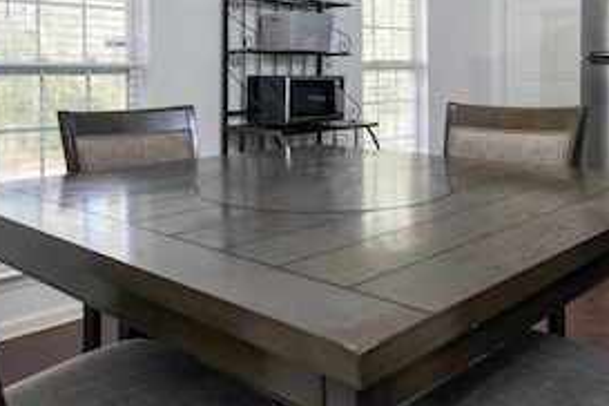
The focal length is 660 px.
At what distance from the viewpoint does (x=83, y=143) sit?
2116 millimetres

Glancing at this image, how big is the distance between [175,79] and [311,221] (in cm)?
227

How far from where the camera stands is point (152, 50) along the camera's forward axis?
3253mm

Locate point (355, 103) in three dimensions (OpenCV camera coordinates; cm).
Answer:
(35, -68, 439)

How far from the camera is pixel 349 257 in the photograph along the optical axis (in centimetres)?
107

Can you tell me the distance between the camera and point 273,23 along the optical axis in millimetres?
3546

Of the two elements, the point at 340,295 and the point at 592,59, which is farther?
the point at 592,59

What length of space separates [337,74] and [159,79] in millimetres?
1378

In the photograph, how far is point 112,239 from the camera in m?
1.19

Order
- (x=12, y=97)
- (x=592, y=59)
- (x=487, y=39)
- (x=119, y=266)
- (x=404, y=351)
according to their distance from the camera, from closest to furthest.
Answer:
(x=404, y=351), (x=119, y=266), (x=12, y=97), (x=592, y=59), (x=487, y=39)

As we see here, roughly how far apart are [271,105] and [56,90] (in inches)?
42.3

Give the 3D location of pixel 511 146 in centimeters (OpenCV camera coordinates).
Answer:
(72, -20, 226)

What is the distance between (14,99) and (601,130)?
11.6 ft

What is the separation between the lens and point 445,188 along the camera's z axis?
65.7 inches

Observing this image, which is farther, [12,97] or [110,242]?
[12,97]

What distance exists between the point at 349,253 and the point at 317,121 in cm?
260

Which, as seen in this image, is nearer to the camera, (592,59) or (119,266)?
(119,266)

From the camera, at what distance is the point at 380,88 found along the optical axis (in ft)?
15.3

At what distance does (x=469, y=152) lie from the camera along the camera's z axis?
237 centimetres

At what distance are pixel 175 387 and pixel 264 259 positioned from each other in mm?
326

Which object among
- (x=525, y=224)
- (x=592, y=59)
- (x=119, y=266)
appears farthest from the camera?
(x=592, y=59)

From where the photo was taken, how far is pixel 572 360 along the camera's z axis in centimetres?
130

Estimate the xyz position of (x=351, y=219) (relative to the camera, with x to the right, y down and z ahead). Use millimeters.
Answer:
(96, 28, 1349)
